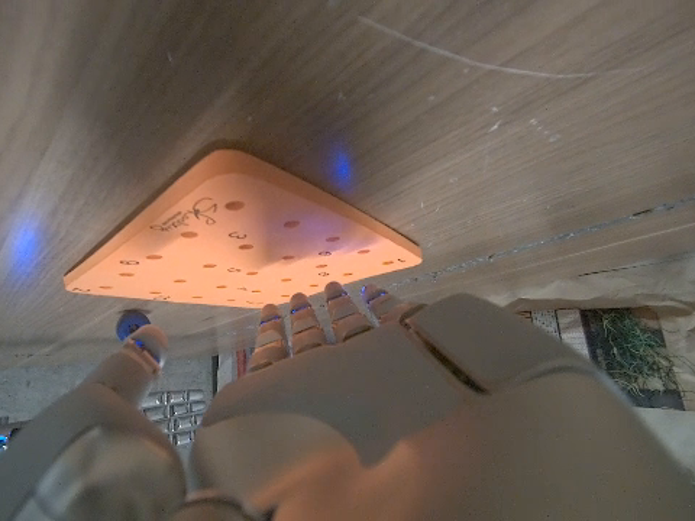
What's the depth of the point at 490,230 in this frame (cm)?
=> It's about 29.4 cm away.
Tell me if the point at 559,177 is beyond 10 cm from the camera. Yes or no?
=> yes
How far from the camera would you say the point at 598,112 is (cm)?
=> It's about 17.2 cm away.
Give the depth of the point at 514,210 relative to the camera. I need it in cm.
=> The camera is 26.3 cm from the point at 514,210.
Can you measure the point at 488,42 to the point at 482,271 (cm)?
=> It's about 35.6 cm.
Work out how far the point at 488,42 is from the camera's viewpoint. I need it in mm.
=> 115 mm or so.
